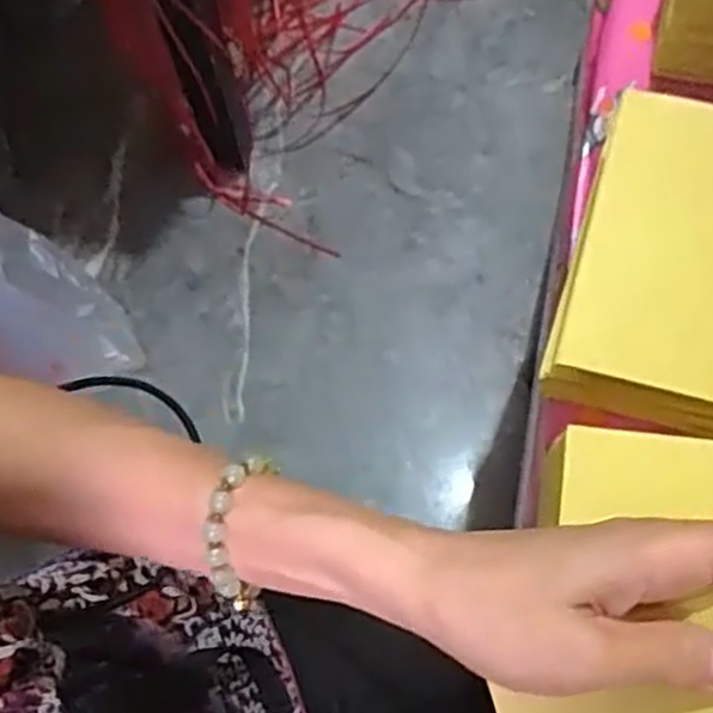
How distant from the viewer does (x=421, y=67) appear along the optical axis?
1465mm

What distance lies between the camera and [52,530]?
352mm

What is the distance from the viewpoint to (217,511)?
0.311 m

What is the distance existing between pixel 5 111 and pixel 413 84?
0.615 metres

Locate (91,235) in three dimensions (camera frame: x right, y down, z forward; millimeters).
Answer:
(-374, -160, 1356)

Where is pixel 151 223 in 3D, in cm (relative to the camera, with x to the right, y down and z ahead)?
(-30.3, -18.7, 142.4)

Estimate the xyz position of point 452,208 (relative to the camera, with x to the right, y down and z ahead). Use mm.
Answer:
(150, -210, 1386)

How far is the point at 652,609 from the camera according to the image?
274mm

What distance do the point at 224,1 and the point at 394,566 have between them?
1278mm

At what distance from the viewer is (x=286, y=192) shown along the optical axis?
141.5 centimetres

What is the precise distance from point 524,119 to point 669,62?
89.2 cm

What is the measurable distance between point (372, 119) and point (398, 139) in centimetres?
5.3

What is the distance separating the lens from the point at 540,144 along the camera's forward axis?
4.610 ft

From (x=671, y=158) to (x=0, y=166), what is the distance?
1.245m

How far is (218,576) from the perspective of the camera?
0.321 meters

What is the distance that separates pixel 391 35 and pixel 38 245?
2.733 feet

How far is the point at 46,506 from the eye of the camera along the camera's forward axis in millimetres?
346

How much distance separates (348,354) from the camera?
133.9 centimetres
